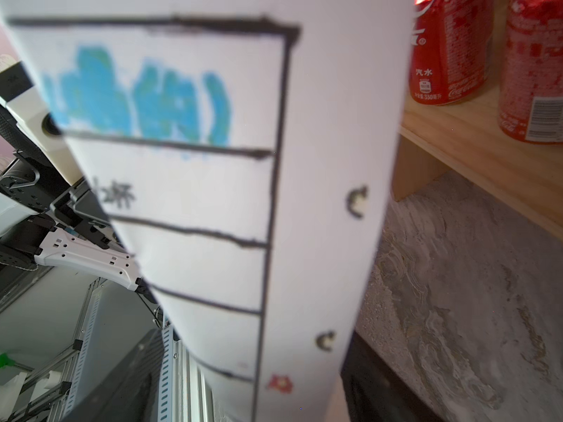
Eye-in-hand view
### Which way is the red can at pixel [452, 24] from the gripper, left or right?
Right.

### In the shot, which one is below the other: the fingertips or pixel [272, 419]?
Pixel [272, 419].

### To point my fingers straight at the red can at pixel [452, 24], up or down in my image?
Up.

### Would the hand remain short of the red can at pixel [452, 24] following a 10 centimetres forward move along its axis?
Yes.

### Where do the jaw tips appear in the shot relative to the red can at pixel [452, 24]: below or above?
Below.

